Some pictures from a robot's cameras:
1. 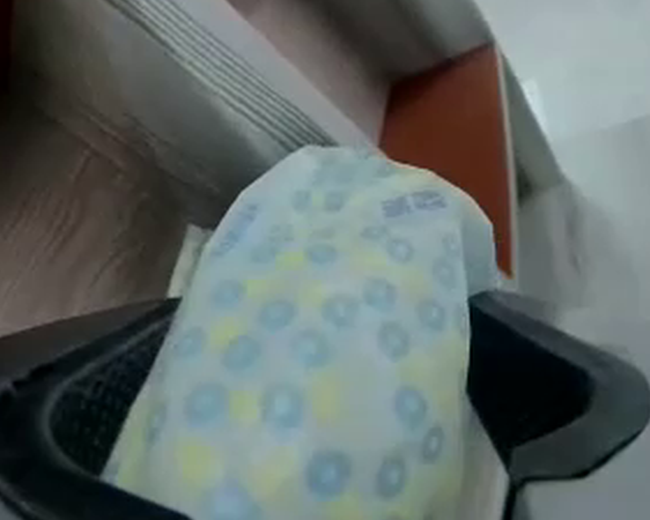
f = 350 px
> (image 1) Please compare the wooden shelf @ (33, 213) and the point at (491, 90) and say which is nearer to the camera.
the wooden shelf @ (33, 213)
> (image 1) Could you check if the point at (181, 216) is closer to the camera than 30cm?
yes
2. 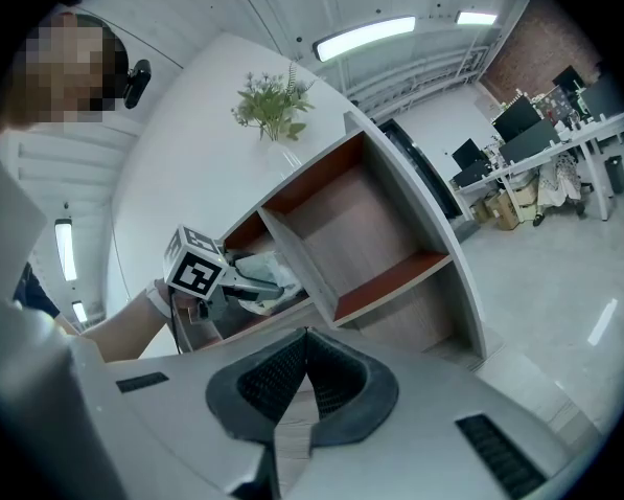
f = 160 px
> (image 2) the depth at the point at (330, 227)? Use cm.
40.3cm
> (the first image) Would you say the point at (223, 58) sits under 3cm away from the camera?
no
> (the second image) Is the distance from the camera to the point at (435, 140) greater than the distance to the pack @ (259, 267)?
yes
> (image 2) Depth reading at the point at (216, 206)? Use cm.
50.1cm
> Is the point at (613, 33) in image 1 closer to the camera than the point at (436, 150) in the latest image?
yes
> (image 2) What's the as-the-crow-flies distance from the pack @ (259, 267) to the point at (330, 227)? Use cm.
20.9cm
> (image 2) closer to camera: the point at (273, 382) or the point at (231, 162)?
the point at (273, 382)
